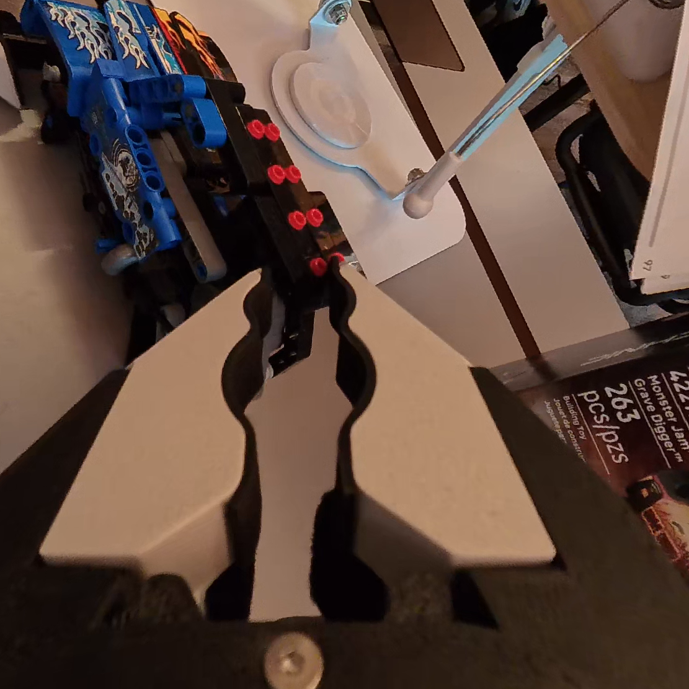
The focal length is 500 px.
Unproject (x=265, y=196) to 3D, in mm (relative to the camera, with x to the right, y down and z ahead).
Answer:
(-25, -45, 147)

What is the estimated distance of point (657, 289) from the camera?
6.37 inches

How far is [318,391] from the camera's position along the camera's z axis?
0.820 ft

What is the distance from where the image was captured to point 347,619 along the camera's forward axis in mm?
213

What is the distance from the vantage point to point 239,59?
0.927 feet

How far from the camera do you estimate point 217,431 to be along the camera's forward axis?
80 mm

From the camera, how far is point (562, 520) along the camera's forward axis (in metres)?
0.072

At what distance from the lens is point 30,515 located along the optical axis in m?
0.065

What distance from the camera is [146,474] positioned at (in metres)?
0.072

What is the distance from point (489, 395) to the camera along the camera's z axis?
3.62 inches

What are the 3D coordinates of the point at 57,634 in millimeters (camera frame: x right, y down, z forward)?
(-32, 32, 54)

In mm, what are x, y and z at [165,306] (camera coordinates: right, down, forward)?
(-63, -14, 167)
